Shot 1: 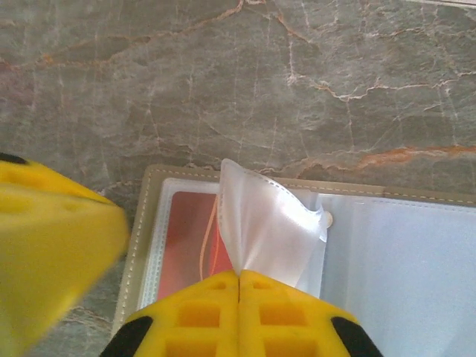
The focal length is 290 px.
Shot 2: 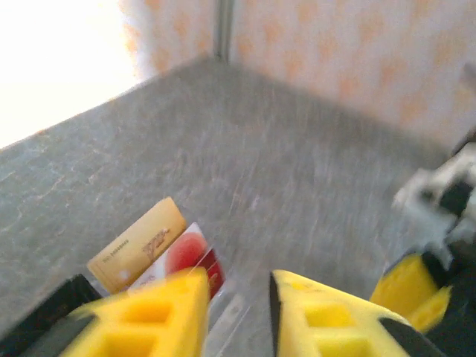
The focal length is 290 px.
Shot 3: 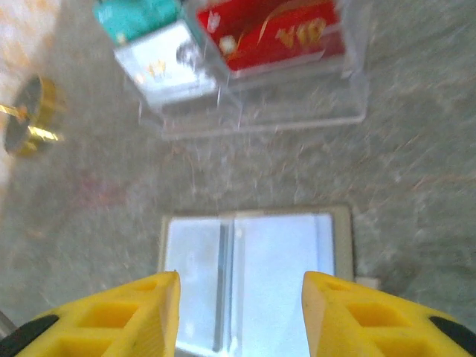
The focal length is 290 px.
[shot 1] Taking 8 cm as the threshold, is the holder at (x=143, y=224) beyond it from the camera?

Yes

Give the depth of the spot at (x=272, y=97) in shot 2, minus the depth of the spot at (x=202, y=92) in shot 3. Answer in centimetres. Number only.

41.4

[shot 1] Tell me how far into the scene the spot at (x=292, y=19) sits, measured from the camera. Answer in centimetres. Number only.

14.1

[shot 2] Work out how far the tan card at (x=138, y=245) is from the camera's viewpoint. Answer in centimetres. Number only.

24.8

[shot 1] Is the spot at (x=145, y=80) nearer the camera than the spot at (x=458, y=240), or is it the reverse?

spot at (x=458, y=240)

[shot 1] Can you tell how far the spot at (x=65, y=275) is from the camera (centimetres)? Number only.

7.0

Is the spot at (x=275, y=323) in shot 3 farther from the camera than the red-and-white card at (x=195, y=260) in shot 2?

No

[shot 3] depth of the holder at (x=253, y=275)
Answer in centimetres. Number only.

19.6

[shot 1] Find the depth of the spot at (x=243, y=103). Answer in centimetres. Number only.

13.8

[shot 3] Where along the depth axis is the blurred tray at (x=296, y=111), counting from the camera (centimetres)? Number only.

21.2

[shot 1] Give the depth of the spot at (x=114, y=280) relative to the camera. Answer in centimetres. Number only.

13.3

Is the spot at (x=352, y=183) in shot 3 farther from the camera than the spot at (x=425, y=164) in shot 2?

No

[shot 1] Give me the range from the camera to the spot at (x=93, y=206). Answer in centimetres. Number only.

8.0

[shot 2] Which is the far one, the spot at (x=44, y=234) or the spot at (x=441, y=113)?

spot at (x=441, y=113)

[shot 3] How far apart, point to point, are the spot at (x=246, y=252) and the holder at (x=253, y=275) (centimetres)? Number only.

1.6

